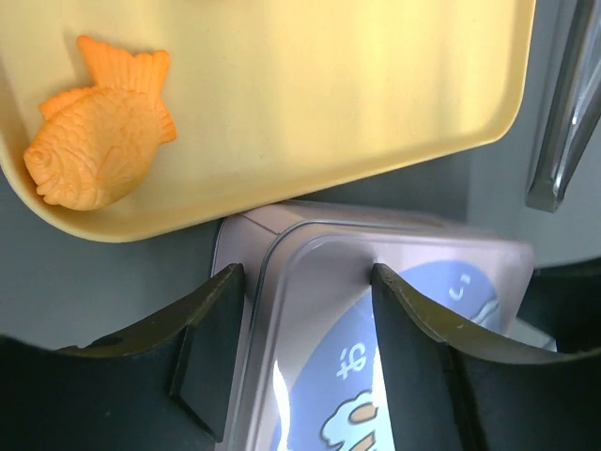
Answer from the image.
[request] For this image, is the camera closer to the point at column 576, row 301 or not, when compared with the point at column 213, row 24?
[reply] No.
[request] Estimate, in the real 3D scene, the distance from the point at column 7, row 178 to the point at column 566, row 253.
[reply] Approximately 53 centimeters.
[request] What is the distance between the camera and the point at column 7, row 178?
[reply] Approximately 11 centimeters.
[request] the point at column 557, row 69 vs the point at column 566, row 253, which is further away
[reply] The point at column 566, row 253.
[request] For this image, is the point at column 464, row 296 less than 31 centimeters away from the camera?
[reply] Yes.
[request] How far is the point at column 14, row 260 from where the picture was taken?
[reply] Approximately 13 centimeters.
